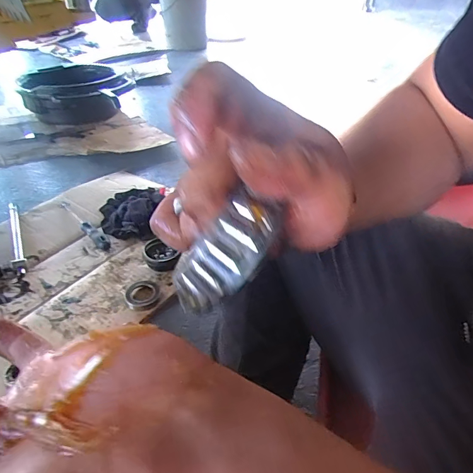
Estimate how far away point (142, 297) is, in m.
0.67
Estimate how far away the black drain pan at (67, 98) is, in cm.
140.5
